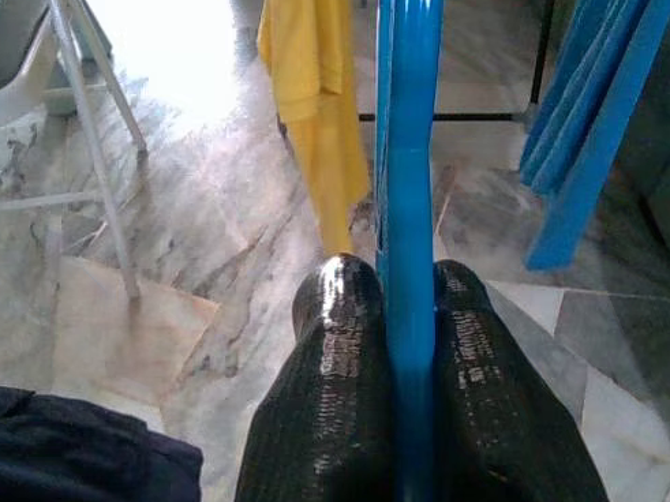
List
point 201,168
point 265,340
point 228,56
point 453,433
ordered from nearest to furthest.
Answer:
point 453,433
point 265,340
point 201,168
point 228,56

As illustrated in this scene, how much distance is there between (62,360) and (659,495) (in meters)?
0.899

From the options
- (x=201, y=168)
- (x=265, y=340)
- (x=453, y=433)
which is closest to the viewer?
(x=453, y=433)

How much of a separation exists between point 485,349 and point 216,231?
39.85 inches

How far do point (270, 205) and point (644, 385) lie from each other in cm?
71.3

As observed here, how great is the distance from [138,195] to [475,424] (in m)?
1.140

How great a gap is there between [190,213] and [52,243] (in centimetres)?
25.8

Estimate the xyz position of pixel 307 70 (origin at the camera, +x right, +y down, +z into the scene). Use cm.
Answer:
(-3.0, -20.4, 63.0)

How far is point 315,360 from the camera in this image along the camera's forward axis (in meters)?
0.066

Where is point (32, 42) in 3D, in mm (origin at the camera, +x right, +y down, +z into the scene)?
(-406, -279, 753)

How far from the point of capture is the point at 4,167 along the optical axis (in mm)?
1174

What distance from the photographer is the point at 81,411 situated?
0.950ft

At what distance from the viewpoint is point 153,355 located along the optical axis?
2.912 ft

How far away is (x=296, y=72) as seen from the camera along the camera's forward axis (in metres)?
0.627

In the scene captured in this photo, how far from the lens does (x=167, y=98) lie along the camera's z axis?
52.13 inches

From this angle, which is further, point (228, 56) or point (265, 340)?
point (228, 56)

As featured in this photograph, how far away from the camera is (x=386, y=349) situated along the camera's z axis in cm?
7.0

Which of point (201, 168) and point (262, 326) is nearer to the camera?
point (262, 326)

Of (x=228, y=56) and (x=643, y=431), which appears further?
(x=228, y=56)

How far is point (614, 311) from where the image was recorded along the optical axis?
89.9 cm

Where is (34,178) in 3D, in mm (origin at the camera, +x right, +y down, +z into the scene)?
(-618, -150, 1152)

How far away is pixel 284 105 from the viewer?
653 millimetres

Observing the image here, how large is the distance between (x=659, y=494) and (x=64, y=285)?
3.221 feet
